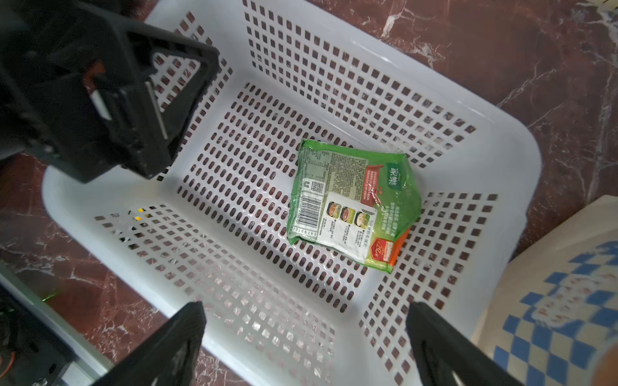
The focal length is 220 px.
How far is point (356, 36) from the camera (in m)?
0.188
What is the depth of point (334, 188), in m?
0.265
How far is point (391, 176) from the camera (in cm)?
26.0
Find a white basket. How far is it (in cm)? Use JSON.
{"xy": [305, 315], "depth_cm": 23.5}
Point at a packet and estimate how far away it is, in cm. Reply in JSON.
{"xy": [355, 203], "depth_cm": 26.4}
